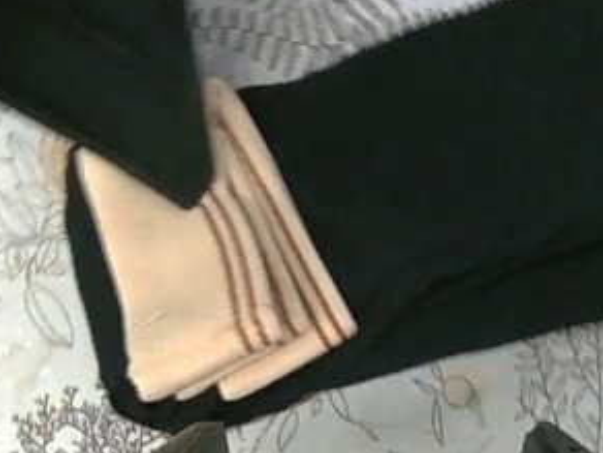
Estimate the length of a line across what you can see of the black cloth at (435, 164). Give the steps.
Physical span ≈ 8.6 cm
Edge pixels: (402, 38), (484, 347)
Span in the image = √((484 − 402)² + (347 − 38)²) = 320 px
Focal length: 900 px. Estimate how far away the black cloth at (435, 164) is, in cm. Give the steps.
Distance = focal length × physical span ÷ span in the image = 900 × 8.6 ÷ 320 = 24.2 cm
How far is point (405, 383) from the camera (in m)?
0.23
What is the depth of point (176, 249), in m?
0.21
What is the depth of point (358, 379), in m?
0.22
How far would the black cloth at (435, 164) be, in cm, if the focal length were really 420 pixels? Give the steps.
Distance = focal length × physical span ÷ span in the image = 420 × 8.6 ÷ 320 = 11.3 cm
